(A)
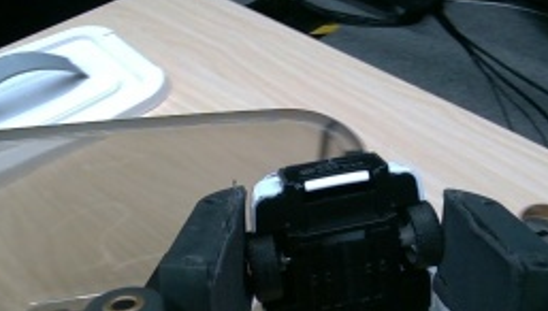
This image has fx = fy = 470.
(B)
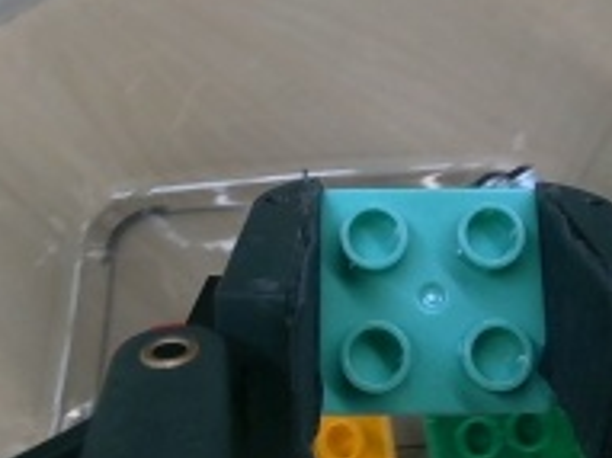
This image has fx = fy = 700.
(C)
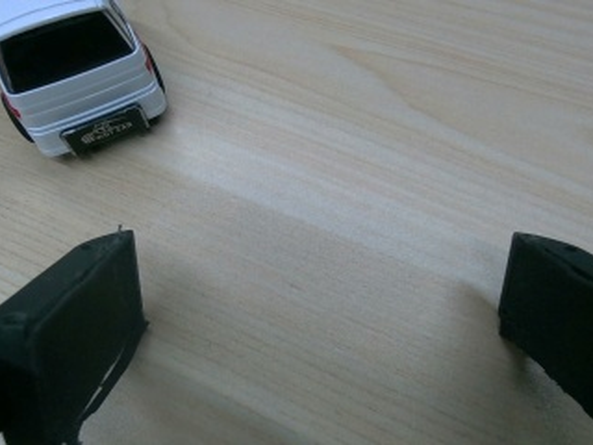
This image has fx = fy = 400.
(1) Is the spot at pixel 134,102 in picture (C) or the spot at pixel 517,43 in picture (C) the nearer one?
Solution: The spot at pixel 134,102 in picture (C)
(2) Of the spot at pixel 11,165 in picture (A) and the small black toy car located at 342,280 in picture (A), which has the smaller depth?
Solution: The small black toy car located at 342,280 in picture (A)
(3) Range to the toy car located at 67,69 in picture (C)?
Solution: 4.0 inches
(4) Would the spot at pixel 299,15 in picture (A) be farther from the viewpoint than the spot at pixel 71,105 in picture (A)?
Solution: Yes
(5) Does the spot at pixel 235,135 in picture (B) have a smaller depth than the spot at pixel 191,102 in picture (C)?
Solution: No
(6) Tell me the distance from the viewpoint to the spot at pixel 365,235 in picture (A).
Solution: 3.6 inches
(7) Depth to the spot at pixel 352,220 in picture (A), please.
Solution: 3.7 inches
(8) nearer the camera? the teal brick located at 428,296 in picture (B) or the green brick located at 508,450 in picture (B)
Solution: The teal brick
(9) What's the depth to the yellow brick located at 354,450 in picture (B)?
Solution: 8.8 inches
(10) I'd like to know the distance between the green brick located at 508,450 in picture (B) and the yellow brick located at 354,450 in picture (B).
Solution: 1.9 inches
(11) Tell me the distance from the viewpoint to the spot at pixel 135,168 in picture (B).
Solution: 12.0 inches
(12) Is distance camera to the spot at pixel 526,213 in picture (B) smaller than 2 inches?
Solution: No
